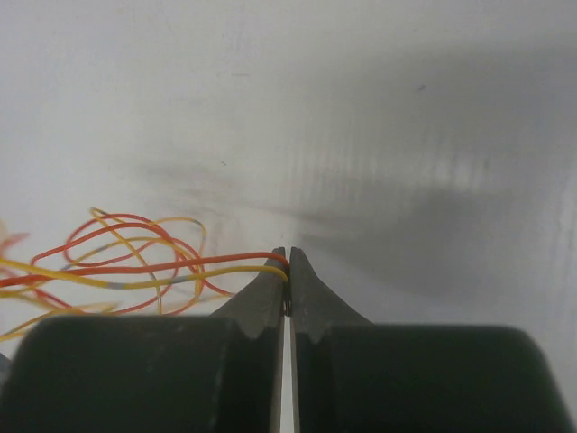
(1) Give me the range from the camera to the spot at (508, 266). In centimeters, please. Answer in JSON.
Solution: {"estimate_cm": 12}
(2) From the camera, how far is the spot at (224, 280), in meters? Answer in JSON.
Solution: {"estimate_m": 0.19}
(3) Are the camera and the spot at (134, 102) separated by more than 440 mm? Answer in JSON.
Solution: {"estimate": false}
